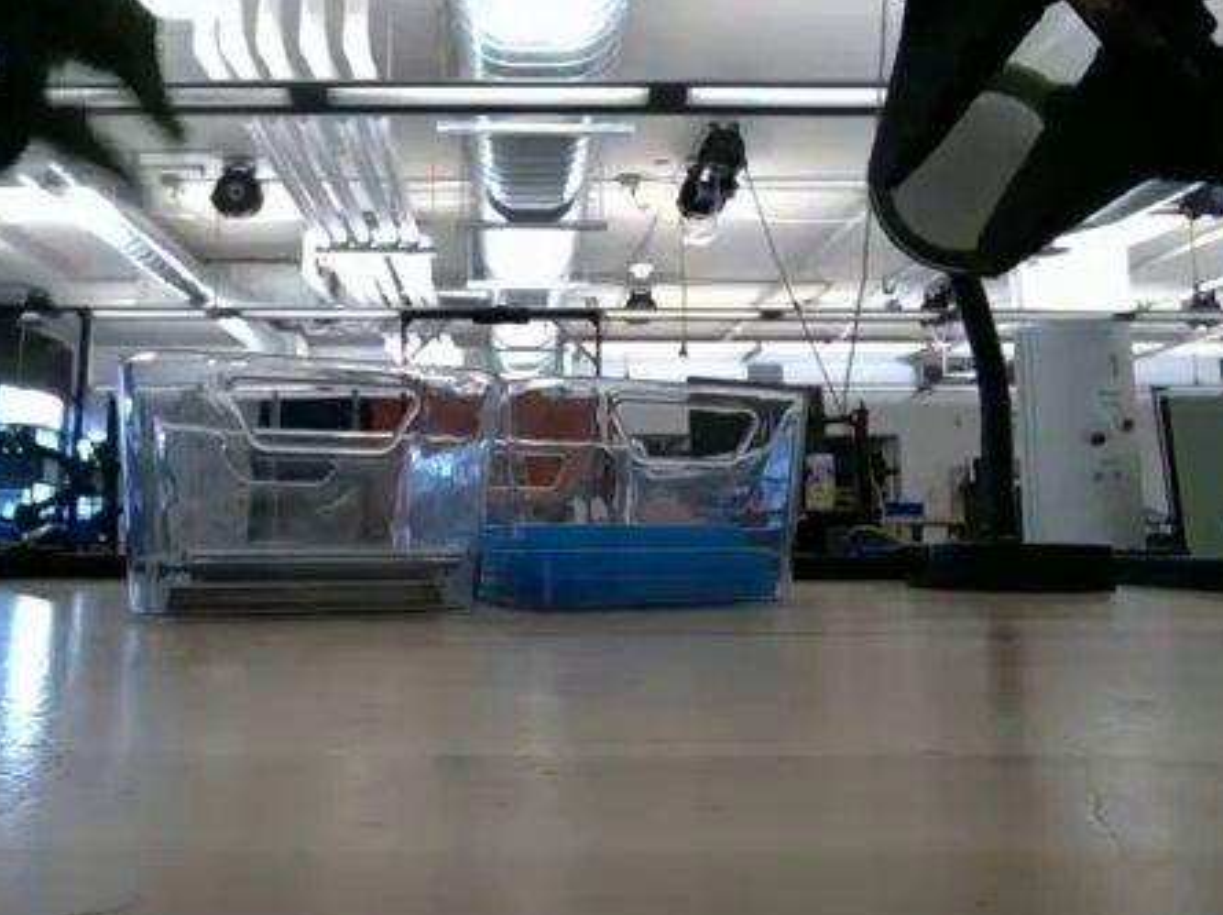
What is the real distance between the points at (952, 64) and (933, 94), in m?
0.008
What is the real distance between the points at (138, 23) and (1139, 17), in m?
0.424
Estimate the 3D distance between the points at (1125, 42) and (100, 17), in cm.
41.7
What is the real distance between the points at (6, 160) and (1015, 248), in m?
0.509
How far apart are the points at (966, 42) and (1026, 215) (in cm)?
6.2
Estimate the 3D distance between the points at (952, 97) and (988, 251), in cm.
5.6
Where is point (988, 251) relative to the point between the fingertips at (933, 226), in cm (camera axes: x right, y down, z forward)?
2.0, 0.6, 0.8
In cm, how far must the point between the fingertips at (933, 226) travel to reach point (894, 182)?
2.5
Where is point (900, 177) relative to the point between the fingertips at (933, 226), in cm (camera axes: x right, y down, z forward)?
-1.7, -1.0, -1.6
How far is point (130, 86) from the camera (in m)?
0.442
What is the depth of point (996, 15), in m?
0.228
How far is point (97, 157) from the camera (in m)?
0.472
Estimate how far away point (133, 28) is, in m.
0.450
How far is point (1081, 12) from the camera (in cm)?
27.7
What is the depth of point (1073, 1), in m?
0.275
